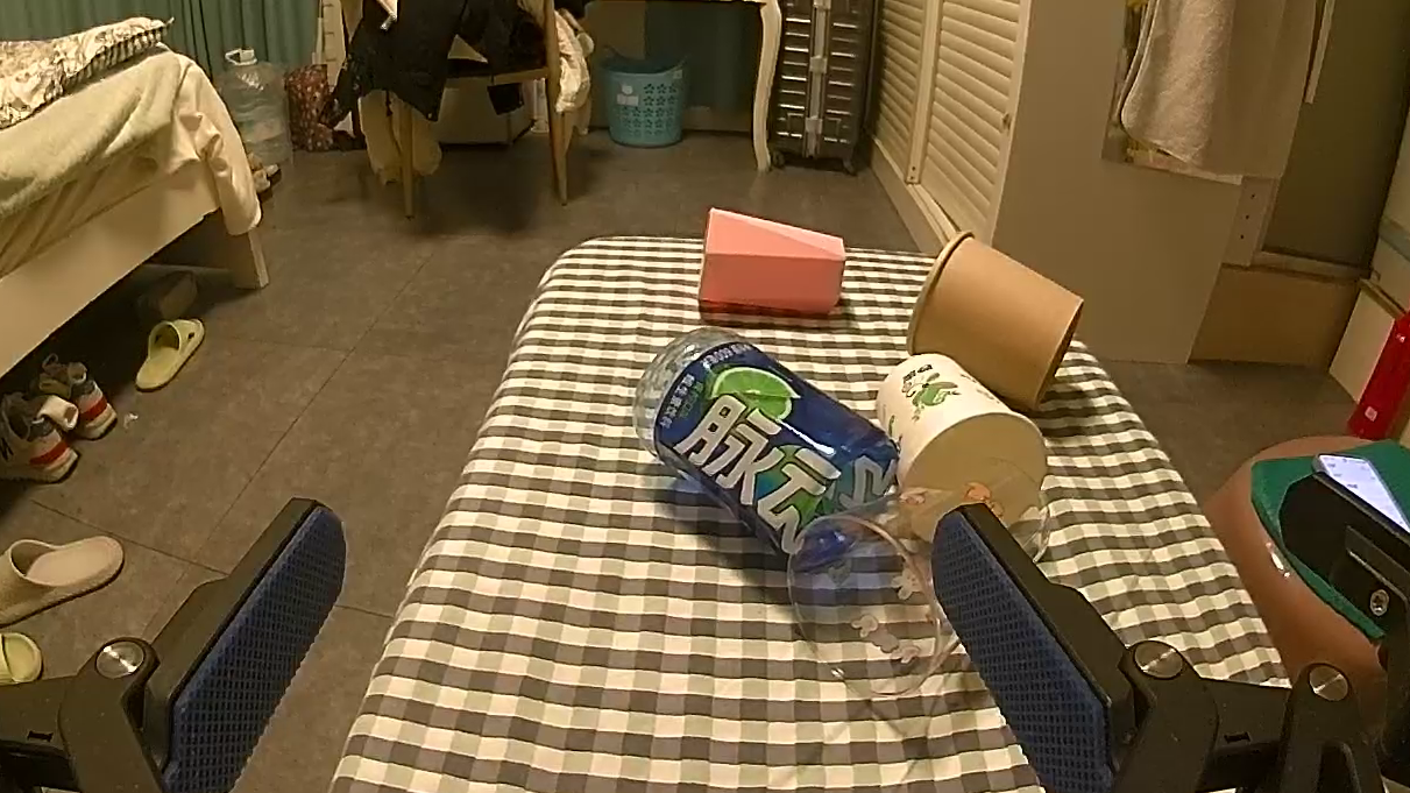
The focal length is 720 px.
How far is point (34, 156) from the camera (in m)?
0.813
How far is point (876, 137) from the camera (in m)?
2.415
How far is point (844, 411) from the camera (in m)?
0.281
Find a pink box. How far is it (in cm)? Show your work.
Pixel: (764, 266)
Edges: (768, 308), (777, 223)
Apparent span = √((777 − 768)² + (308 − 223)²) = 85 px
Physical span ≈ 5.7 cm
Depth = focal length × physical span / apparent span = 720 × 5.7 / 85 = 48.3 cm
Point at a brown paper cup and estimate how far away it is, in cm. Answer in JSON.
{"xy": [990, 312], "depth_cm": 36.4}
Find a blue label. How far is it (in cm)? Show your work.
Pixel: (777, 450)
Edges: (731, 509), (813, 387)
Apparent span = √((813 − 731)² + (509 − 387)²) = 147 px
Physical span ≈ 6.0 cm
Depth = focal length × physical span / apparent span = 720 × 6.0 / 147 = 29.4 cm
